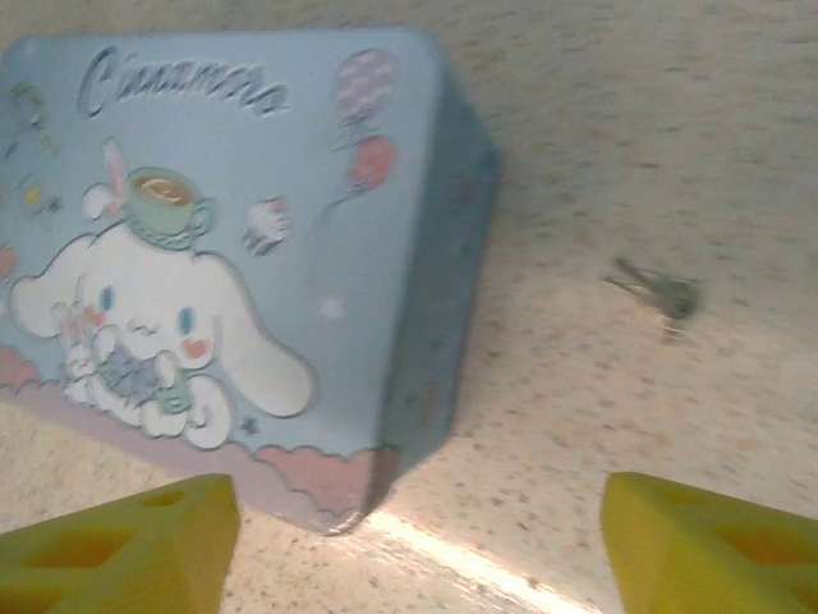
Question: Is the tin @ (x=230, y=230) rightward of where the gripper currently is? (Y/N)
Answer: N

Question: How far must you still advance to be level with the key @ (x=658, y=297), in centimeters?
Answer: About 8.3 centimeters

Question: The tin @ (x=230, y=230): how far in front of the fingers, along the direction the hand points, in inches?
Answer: About 2.6 inches

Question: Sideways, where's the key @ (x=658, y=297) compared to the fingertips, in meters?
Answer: 0.081 meters right

